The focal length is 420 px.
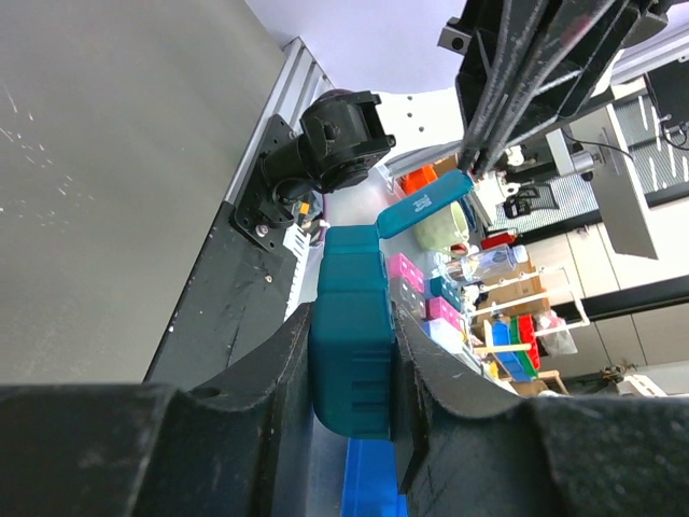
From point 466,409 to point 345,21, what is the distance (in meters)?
0.722

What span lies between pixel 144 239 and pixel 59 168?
0.252 ft

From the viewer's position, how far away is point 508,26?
152 millimetres

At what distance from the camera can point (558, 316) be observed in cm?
389.9

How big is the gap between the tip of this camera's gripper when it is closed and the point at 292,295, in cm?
33.2

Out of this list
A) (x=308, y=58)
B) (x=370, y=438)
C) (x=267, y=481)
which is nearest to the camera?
(x=267, y=481)

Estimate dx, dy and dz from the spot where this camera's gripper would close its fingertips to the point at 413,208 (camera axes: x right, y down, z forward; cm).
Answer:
(2.6, -4.0, 2.6)

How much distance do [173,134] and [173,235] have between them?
0.105 m

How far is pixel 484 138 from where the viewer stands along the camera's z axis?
0.154m

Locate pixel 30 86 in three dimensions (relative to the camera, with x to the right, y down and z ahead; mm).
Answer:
(-229, -124, 298)

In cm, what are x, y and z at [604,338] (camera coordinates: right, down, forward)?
(247.5, 77.3, 405.4)

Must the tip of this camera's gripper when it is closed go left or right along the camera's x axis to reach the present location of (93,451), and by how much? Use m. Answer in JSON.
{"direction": "left", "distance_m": 0.021}

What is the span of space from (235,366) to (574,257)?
471.3 cm

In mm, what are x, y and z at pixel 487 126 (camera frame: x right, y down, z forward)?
(50, -48, 153)

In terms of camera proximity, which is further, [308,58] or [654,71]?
[654,71]

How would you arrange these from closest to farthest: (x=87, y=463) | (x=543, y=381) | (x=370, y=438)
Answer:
(x=87, y=463), (x=370, y=438), (x=543, y=381)

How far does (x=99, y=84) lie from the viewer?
347mm

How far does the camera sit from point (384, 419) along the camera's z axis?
0.377 ft

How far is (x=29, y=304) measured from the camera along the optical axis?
0.259 metres

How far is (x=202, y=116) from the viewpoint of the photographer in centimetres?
44.2

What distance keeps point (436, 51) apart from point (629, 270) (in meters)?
4.152

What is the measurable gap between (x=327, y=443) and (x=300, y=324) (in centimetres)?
37.7

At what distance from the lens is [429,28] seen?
2.184 feet

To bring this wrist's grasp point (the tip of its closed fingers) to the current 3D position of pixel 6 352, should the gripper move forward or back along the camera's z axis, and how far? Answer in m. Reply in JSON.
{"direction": "forward", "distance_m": 0.094}

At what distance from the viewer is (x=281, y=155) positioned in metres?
0.461

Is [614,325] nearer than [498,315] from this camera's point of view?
No
